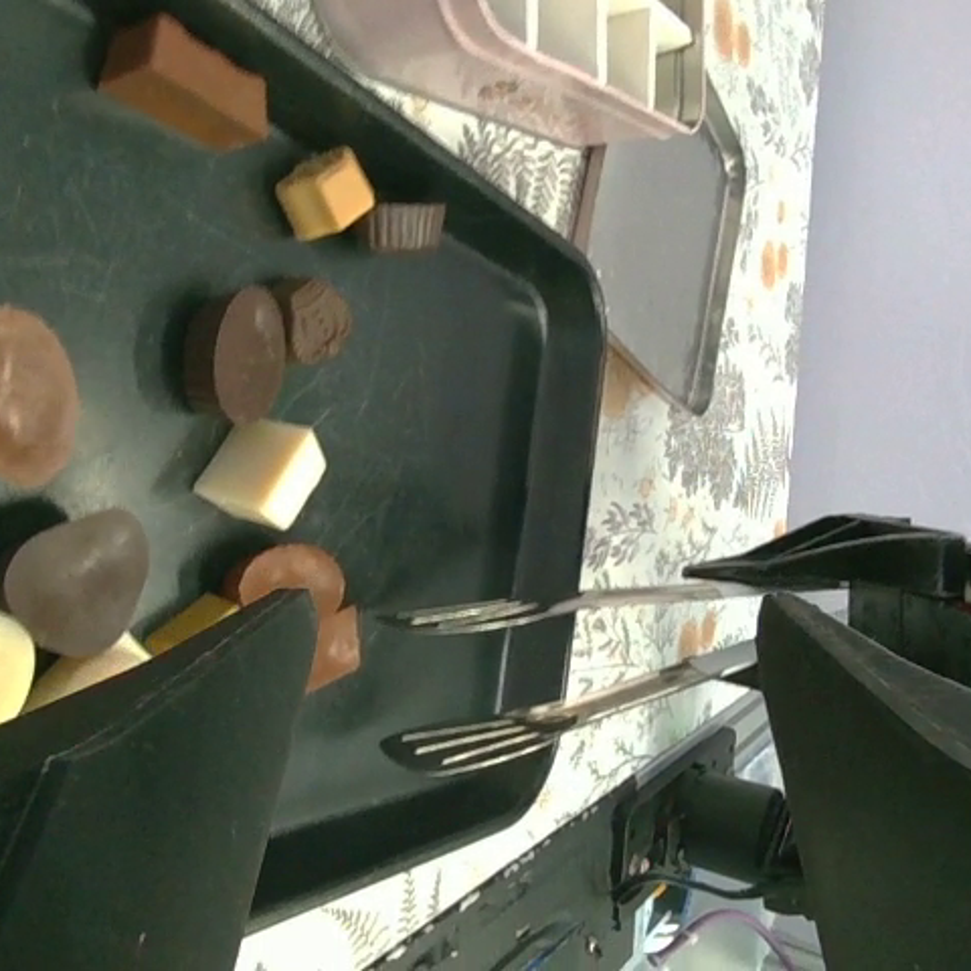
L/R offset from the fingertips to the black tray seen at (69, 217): Left by 110 millimetres
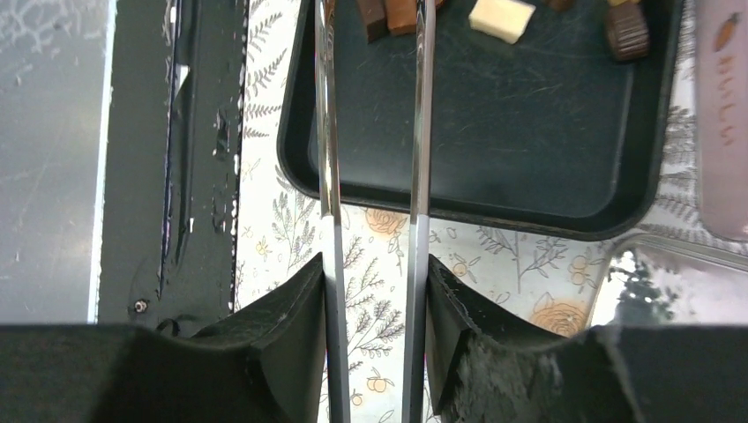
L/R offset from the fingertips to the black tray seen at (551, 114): Right by 118 millimetres
